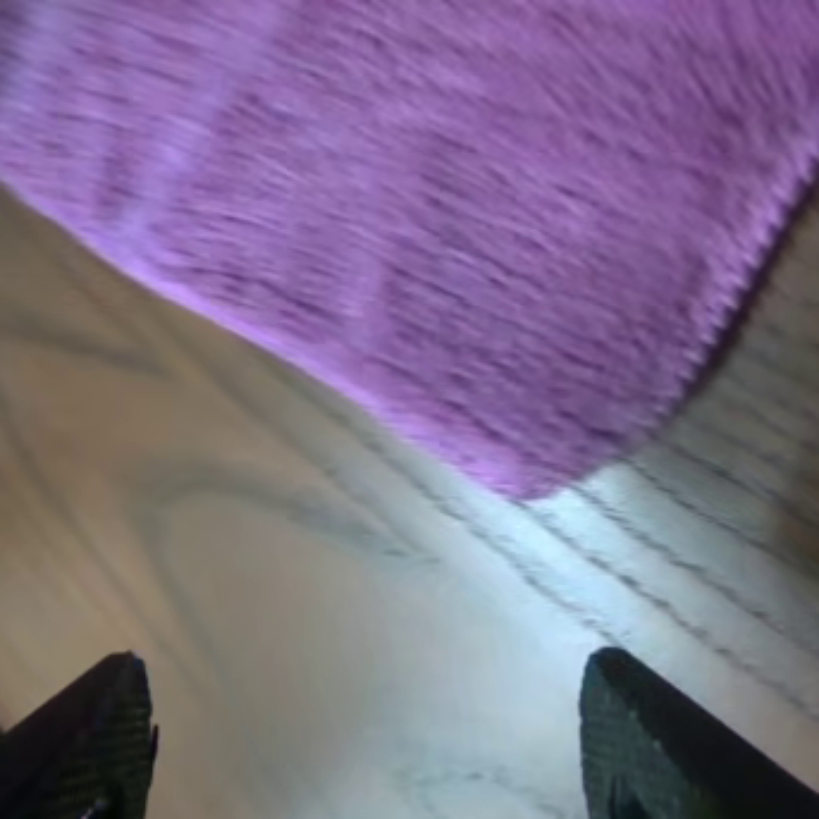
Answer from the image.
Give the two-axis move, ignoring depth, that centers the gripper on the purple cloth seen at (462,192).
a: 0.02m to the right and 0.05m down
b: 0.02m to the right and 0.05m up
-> b
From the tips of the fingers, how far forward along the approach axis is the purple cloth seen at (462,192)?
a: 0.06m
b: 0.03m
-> a
